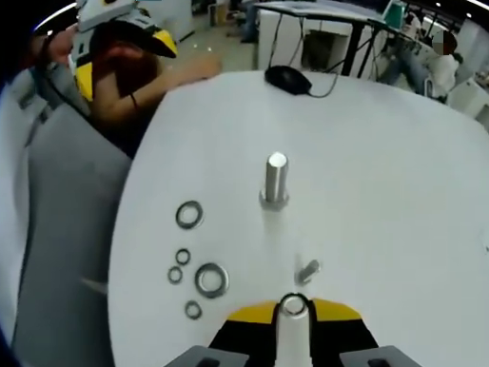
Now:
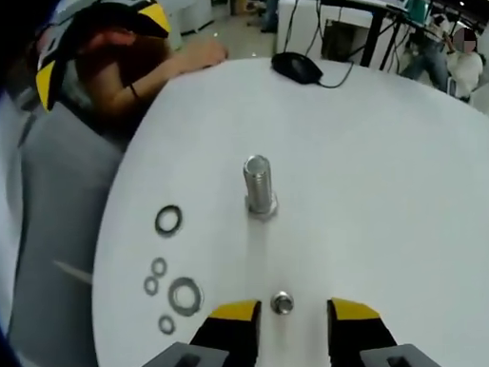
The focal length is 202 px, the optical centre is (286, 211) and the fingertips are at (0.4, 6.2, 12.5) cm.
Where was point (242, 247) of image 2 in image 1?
[259, 235]
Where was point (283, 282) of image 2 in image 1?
[299, 263]
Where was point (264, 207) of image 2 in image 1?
[280, 197]
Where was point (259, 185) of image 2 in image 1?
[277, 177]
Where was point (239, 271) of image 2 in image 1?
[259, 254]
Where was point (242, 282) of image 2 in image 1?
[262, 264]
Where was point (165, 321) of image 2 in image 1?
[191, 306]
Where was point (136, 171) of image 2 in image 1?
[150, 172]
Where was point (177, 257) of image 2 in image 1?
[200, 246]
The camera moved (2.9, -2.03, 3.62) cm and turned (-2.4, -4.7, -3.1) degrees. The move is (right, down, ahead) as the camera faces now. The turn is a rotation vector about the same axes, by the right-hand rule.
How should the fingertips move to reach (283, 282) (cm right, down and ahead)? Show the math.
Same point in image 1: (299, 263)
Lens distortion: too large to triangulate
Estimated depth ≈ 16.8 cm
Right of the camera ≈ -0.2 cm
Down from the camera ≈ 6.2 cm
Offset = (right, down, depth) − fingertips = (-0.2, 6.2, 16.8) − (0.4, 6.2, 12.5) = (-0.6, 0.0, 4.3) cm
Between the fingers? no
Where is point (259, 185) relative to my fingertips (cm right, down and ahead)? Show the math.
Same point in image 1: (277, 177)
Lens distortion: small
With the camera's turn undone = (277, 177) rotated by (2.4, 4.7, 3.1) degrees = (296, 168)
Disparity in x = 296 − 259 = 37 px
Pixels from centre = 296 − 286 = 10 px
Depth = (focal length × move right − pixels from centre × move ahead) / disparity = (202 × 2.9 − 10 × 3.62) / 37 = (585.8 − 36.2) / 37 = 549.6 / 37 = 14.9 cm
Right of the camera = (x − centre x) × depth / focal length = (259 − 286) × 14.9 / 202 = -2.0 cm
Down from the camera = (y − centre y) × depth / focal length = (185 − 211) × 14.9 / 202 = -1.9 cm
Offset = (right, down, depth) − fingertips = (-2.0, -1.9, 14.9) − (0.4, 6.2, 12.5) = (-2.4, -8.1, 2.4) cm
Between the fingers? no
